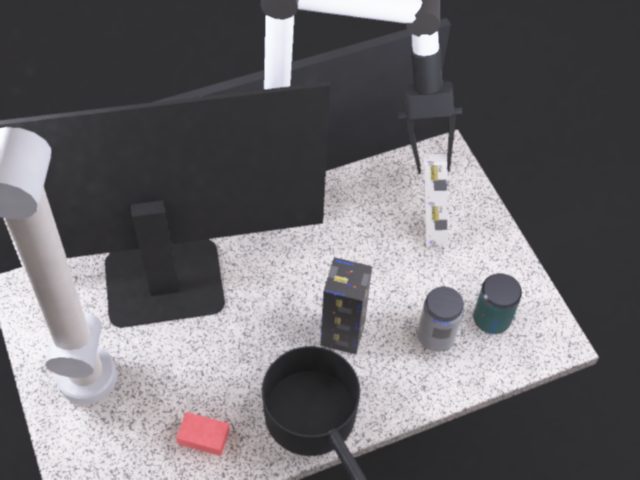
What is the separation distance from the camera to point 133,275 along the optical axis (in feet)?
6.280

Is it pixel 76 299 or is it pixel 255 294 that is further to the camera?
pixel 255 294

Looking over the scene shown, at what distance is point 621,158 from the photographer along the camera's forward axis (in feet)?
10.737

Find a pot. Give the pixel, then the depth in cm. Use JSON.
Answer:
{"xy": [312, 403], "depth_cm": 178.5}

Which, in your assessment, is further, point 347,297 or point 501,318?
point 501,318

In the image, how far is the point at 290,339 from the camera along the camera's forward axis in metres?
1.859

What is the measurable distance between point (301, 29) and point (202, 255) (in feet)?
5.913

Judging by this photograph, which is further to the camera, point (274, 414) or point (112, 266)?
point (112, 266)

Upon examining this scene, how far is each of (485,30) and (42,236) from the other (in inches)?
99.71

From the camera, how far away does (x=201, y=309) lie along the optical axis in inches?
73.90

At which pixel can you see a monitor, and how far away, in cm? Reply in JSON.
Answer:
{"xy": [179, 189], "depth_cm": 166.8}

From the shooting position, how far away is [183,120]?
1.523 metres

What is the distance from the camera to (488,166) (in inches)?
127.59

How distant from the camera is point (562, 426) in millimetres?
2753

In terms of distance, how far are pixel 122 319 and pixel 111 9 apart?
2023mm

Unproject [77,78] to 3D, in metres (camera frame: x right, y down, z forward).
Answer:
(-0.833, -0.555, 3.404)

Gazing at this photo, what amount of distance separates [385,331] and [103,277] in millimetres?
555

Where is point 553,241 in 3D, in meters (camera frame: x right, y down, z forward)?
(0.727, 0.005, 3.087)

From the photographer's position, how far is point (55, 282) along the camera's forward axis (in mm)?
1464
